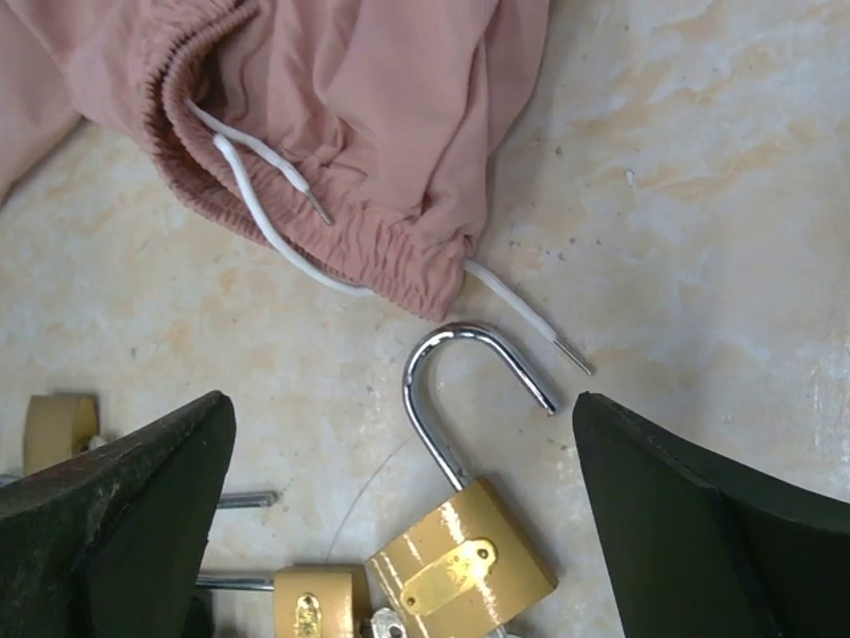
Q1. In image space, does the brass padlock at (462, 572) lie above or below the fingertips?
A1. below

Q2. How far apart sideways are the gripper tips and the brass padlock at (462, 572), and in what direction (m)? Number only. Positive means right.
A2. 0.020

